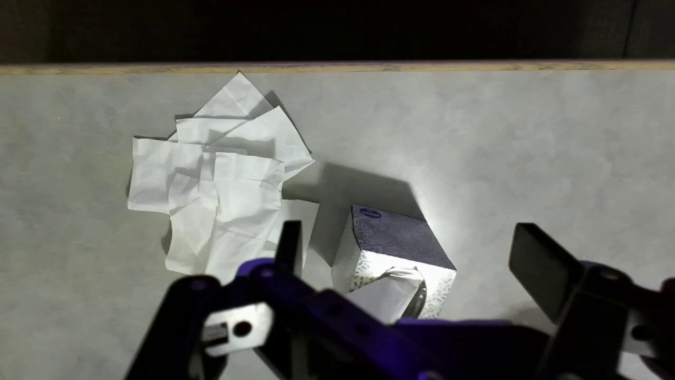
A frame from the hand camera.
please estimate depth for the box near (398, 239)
Around 46.2 centimetres.

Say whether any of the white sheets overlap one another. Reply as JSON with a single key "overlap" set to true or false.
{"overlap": true}

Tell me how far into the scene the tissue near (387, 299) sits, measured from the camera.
Estimated at 41.0 centimetres.

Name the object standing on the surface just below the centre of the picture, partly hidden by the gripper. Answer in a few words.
a tissue box

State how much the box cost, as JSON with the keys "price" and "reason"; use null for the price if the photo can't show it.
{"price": null, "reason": "The photo doesn't show what the box cost."}

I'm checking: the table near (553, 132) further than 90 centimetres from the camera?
nope

